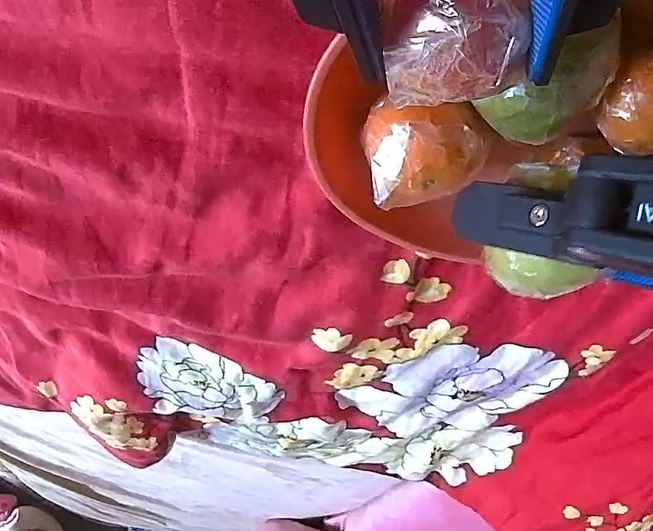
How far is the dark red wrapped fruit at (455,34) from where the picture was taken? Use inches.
3.7
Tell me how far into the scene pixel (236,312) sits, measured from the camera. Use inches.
10.0
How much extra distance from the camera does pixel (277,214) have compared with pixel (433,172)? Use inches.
2.1
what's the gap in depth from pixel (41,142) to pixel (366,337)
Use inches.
4.2
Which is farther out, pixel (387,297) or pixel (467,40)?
pixel (387,297)
